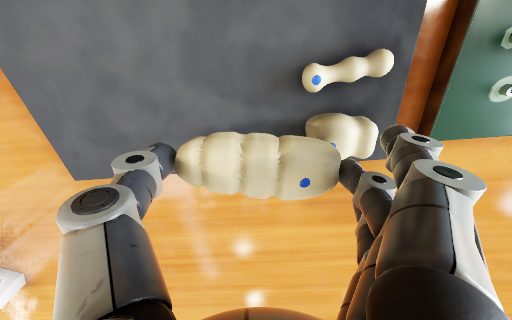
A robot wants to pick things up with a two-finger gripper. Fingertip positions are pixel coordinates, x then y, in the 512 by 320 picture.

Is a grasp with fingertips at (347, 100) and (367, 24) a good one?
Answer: Yes

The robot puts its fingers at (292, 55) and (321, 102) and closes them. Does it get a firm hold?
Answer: Yes

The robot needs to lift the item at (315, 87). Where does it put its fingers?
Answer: [[342, 45], [343, 93]]

